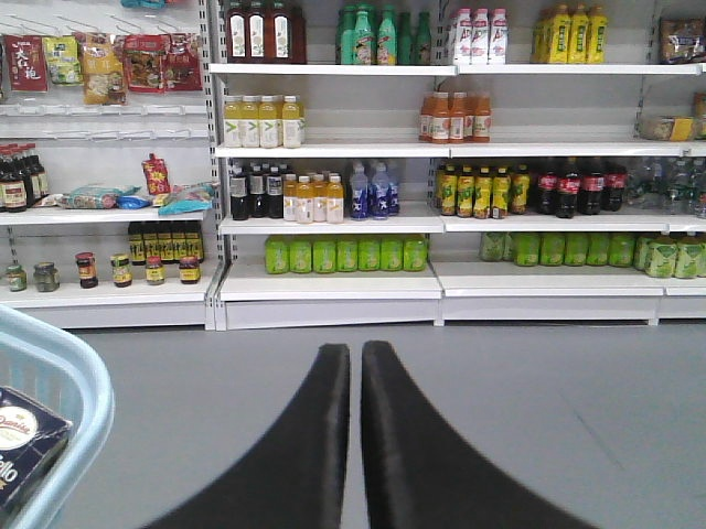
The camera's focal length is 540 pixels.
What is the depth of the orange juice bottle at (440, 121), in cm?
208.3
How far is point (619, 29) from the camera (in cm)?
224.1
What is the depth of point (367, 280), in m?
2.245
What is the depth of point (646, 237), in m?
2.284
